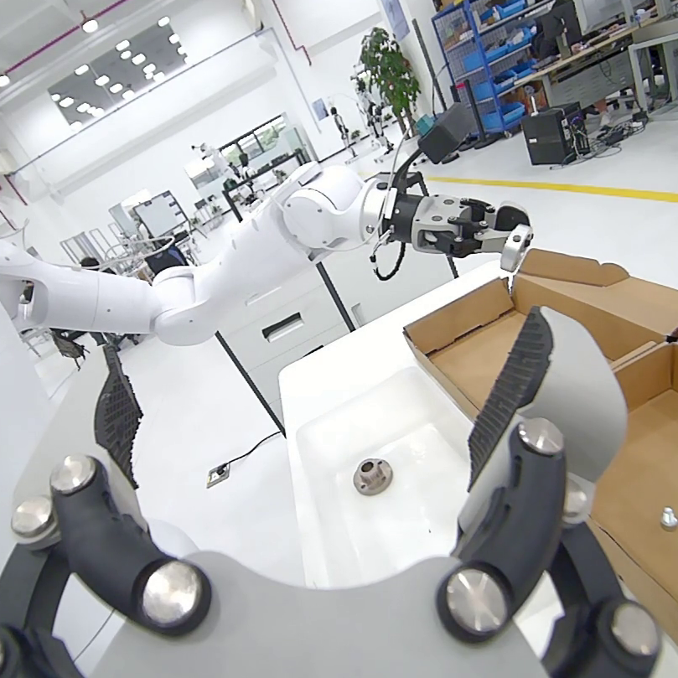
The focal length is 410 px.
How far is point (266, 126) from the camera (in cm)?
628.7
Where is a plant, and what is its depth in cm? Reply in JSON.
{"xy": [388, 69], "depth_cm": 477.9}
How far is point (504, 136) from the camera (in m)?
5.139
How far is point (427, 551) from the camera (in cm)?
43.3
